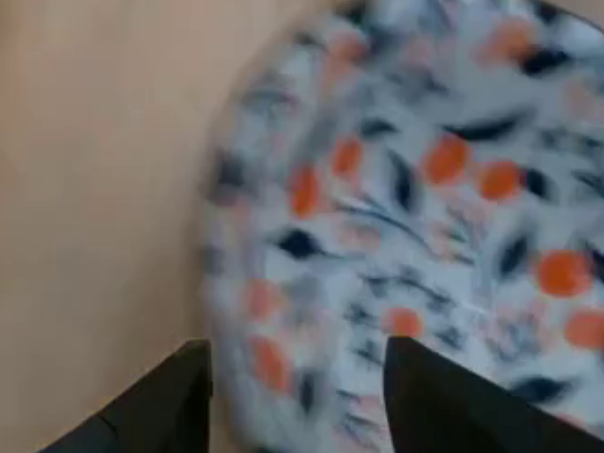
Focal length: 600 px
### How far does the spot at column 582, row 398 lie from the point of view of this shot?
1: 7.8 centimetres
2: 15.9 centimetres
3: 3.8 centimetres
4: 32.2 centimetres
2

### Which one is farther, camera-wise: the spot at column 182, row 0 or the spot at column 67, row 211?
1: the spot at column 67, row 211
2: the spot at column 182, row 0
2

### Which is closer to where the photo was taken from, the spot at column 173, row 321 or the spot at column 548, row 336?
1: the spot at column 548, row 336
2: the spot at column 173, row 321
2

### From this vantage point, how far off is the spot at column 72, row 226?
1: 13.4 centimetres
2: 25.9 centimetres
1

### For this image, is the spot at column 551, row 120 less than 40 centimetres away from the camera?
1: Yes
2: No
1

